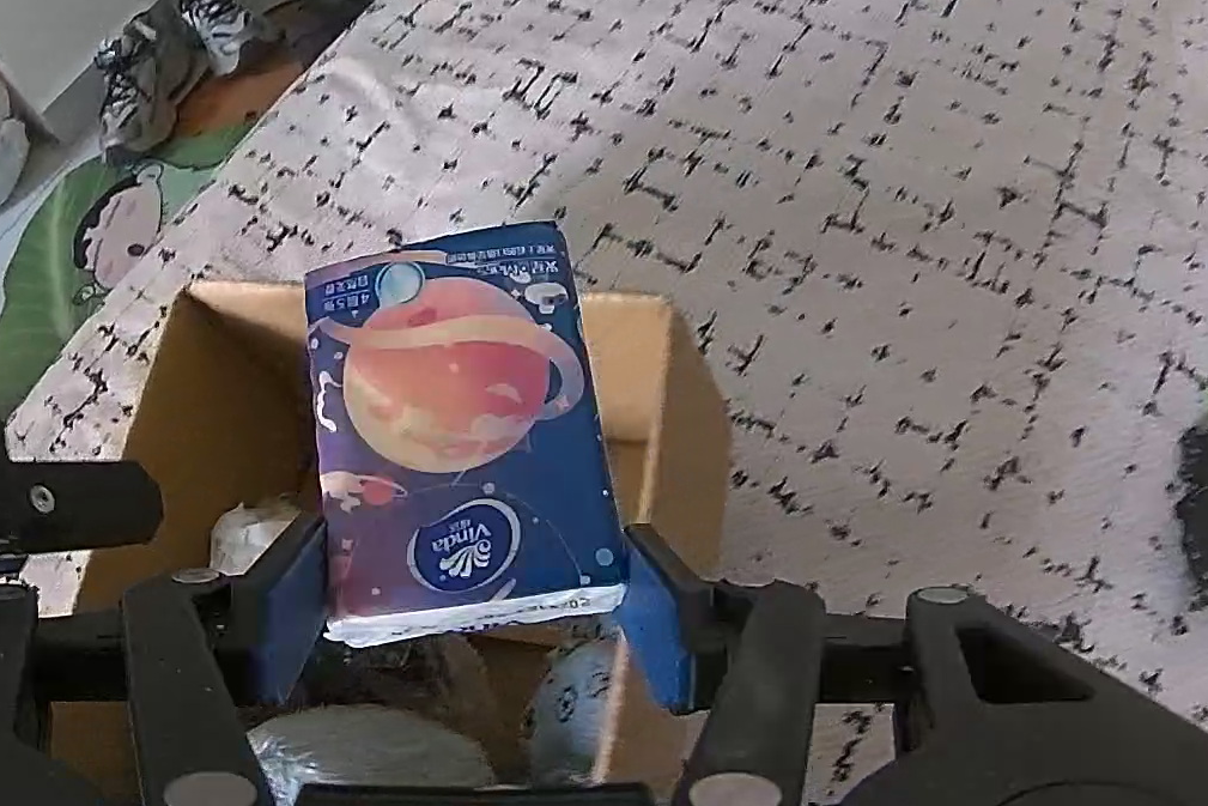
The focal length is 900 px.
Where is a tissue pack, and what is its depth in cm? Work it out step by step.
Position in the image: (468, 432)
Edges: (316, 453), (600, 413)
Apparent span = sqrt((600 - 316)^2 + (453 - 413)^2) = 287 px
Physical span: about 4.5 cm
Distance = focal length * physical span / apparent span = 900 * 4.5 / 287 = 14.1 cm
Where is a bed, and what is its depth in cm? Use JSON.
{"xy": [928, 36], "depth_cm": 36.0}
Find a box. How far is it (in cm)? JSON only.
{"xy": [687, 418], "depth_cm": 21.5}
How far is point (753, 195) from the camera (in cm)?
33.8
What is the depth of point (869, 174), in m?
0.327
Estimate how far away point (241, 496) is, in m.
0.293
